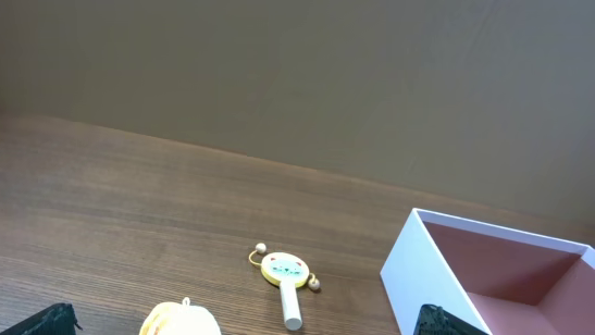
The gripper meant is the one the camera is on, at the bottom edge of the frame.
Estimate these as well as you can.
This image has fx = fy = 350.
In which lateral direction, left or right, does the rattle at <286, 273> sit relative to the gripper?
Right.

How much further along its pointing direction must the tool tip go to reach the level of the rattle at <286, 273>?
About 21.5 centimetres.

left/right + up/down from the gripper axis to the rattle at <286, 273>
Right by 3.8 centimetres, then down by 15.4 centimetres.

